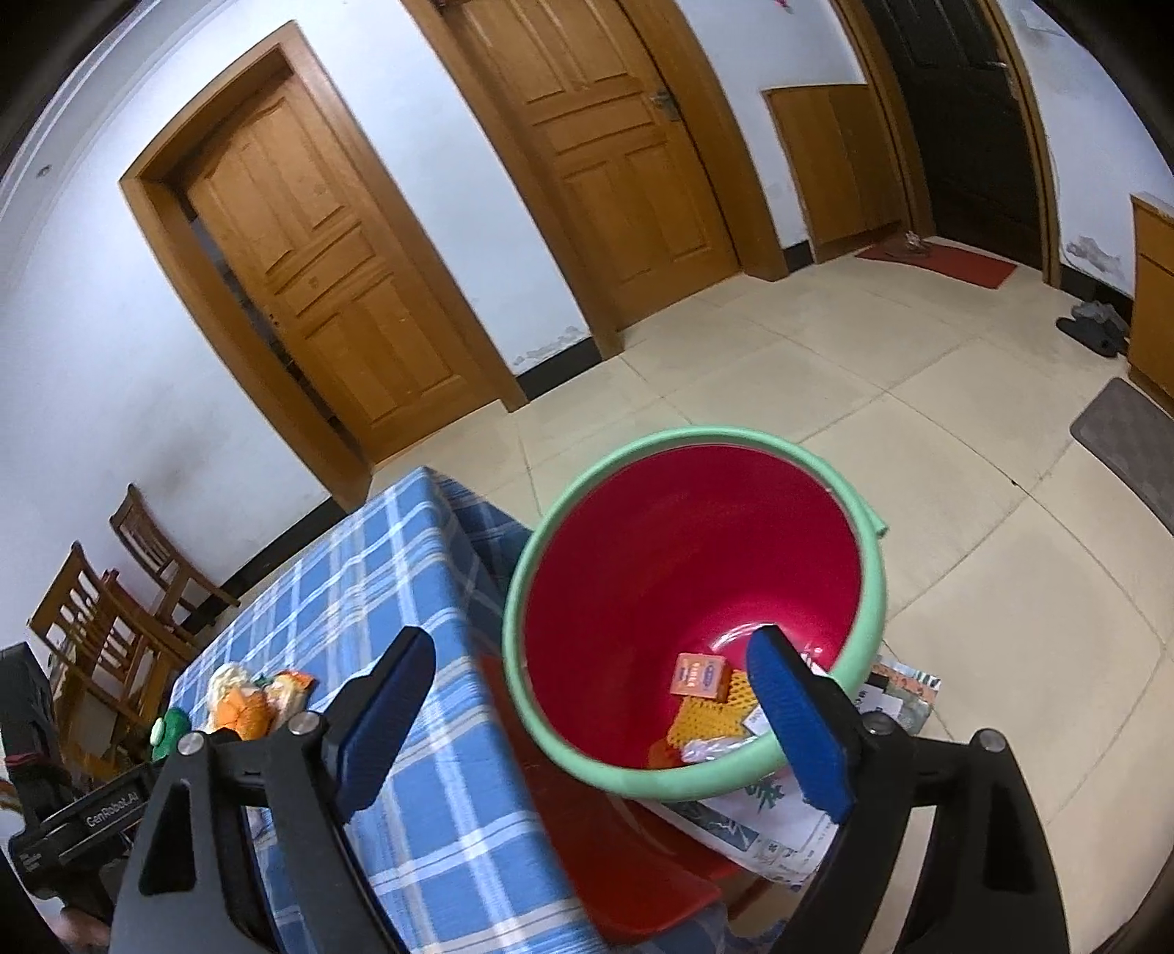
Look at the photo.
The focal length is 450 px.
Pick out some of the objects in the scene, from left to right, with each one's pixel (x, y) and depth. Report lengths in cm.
1. wooden door: [306, 238]; 137.0 cm
2. yellow mesh sponge: [696, 718]; 38.5 cm
3. orange soap box: [701, 676]; 41.0 cm
4. newspaper: [767, 826]; 31.2 cm

